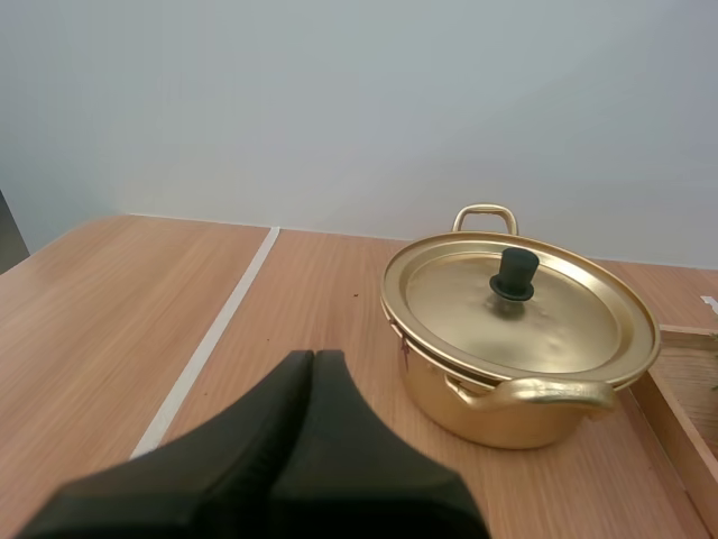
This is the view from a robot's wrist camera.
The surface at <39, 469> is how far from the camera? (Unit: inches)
~9.4 inches
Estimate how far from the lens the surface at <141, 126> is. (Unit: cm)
~46.1 centimetres
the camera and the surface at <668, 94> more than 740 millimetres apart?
no
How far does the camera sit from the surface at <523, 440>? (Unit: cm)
~25.4 centimetres
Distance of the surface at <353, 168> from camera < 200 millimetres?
no
